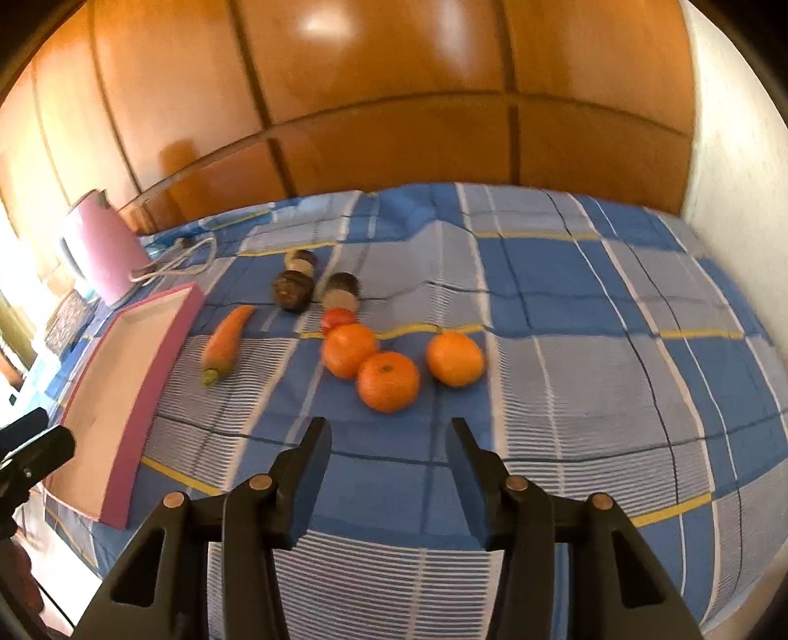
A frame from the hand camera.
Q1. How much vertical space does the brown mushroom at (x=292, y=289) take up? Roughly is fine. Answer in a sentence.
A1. Its top is 0.03 meters up.

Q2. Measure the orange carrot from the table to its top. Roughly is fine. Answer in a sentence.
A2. It stands 0.02 meters high.

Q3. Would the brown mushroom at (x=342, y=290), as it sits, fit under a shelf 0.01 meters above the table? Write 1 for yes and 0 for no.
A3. 0

